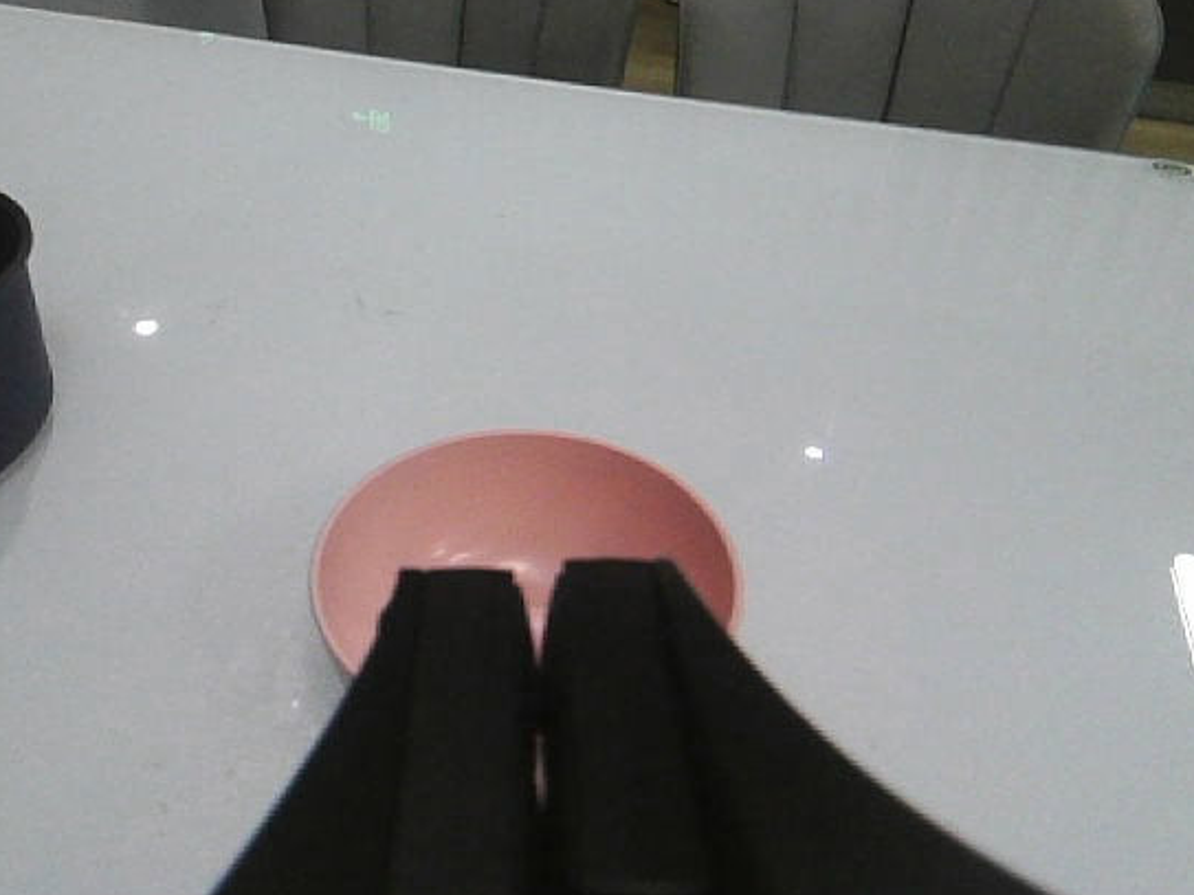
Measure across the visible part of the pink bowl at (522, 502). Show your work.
Real span: about 13.6 cm
Opposite edges: (316, 564), (713, 517)
Apparent span = sqrt((713 - 316)^2 + (564 - 517)^2) = 400 px
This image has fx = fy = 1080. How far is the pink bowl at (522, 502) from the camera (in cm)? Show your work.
Depth = focal length * real span / apparent span = 1080 * 13.6 / 400 = 36.7 cm
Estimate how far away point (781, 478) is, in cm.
47.8
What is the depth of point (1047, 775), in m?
0.355
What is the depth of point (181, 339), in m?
0.552
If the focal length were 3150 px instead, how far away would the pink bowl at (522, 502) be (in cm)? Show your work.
Depth = focal length * real span / apparent span = 3150 * 13.6 / 400 = 107.1 cm
